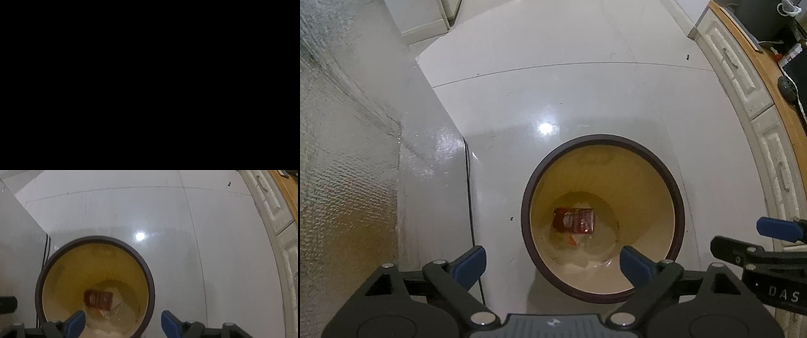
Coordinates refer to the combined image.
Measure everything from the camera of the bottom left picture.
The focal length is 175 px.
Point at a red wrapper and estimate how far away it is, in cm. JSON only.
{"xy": [98, 299], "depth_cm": 55.6}
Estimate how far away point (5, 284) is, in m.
0.391
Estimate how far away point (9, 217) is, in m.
0.392
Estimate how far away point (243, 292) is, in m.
0.560
